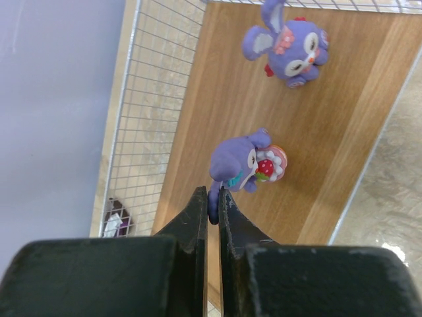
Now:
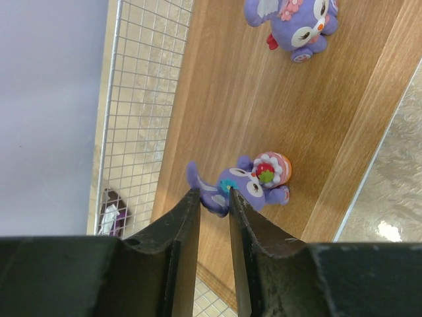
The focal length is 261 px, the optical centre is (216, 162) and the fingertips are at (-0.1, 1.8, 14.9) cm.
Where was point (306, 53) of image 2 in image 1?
[300, 80]
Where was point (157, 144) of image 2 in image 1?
[161, 158]
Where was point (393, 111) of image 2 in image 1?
[377, 135]
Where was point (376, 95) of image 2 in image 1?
[361, 121]
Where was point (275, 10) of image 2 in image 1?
[270, 45]
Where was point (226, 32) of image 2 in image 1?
[229, 57]
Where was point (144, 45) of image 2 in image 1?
[154, 66]
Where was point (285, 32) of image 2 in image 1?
[279, 63]
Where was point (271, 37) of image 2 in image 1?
[267, 66]
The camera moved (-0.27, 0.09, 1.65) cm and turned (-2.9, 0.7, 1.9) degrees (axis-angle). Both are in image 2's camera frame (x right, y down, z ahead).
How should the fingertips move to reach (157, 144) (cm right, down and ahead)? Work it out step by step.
Match in image 1: (161, 158)
Lens distortion: small
Without the rotation = (161, 158) rotated by (2.9, -0.7, -1.9) degrees = (157, 147)
Parallax in y = 147 - 144 = 3 px, too small to triangulate
Estimated depth ≈ 31.3 cm
Right of the camera = (x - centre x) * depth / focal length = (157 - 216) * 31.3 / 261 = -7.1 cm
Down from the camera = (y - centre y) * depth / focal length = (144 - 162) * 31.3 / 261 = -2.2 cm
From the fingertips = (right, down, depth) - fingertips = (-7.1, -2.2, 31.3) - (-0.1, 1.8, 14.9) = (-7.0, -4.0, 16.4) cm
Is that point where the fingertips would close? no
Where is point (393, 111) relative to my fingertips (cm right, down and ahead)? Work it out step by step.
Match in image 1: (377, 135)
Lens distortion: too large to triangulate
Estimated depth ≈ 16.0 cm
Right of the camera ≈ 11.1 cm
Down from the camera ≈ -3.2 cm
From the fingertips = (right, down, depth) - fingertips = (11.1, -3.2, 16.0) - (-0.1, 1.8, 14.9) = (11.2, -5.0, 1.1) cm
Is that point where the fingertips would close? no
